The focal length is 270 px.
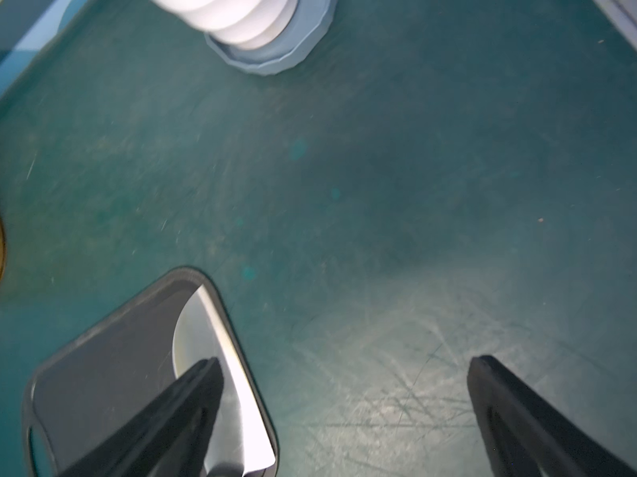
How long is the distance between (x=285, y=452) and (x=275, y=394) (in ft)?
0.151

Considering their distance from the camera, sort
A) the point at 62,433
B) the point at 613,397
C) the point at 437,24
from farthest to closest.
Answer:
the point at 62,433
the point at 437,24
the point at 613,397

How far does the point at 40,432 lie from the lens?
338mm

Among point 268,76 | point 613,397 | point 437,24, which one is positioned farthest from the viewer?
point 268,76

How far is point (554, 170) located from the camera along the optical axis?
0.591ft

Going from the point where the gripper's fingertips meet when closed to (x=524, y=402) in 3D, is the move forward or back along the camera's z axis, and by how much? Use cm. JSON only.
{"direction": "back", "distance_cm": 2.9}

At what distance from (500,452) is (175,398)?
9.7cm

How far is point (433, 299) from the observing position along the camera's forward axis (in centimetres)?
20.4

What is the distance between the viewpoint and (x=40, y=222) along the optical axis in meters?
0.356

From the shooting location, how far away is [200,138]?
28.2cm

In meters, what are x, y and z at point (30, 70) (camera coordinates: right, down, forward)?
(-0.374, -0.205, 0.374)

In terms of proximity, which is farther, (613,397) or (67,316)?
(67,316)

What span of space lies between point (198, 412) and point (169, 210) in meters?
0.247

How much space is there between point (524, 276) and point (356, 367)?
144mm

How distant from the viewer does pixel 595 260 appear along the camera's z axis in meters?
0.170

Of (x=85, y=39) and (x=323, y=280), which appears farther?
(x=85, y=39)

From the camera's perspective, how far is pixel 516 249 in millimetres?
187

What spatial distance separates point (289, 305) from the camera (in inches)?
9.59

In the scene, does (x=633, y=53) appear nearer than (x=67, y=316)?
Yes

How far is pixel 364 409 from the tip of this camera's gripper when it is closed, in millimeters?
151

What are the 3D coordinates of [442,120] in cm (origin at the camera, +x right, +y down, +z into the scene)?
(10.0, -8.9, 20.6)

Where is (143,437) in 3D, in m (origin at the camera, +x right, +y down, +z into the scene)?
(-0.042, 0.045, 0.069)

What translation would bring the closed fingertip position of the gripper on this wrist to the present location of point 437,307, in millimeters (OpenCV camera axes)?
(86, 1, 107)

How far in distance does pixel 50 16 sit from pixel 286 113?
363mm

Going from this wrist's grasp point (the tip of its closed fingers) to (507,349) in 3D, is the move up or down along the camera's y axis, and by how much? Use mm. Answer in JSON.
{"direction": "down", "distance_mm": 27}

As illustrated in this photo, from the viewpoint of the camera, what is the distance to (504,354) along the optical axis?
7.35 inches

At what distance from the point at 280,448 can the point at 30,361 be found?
330 millimetres
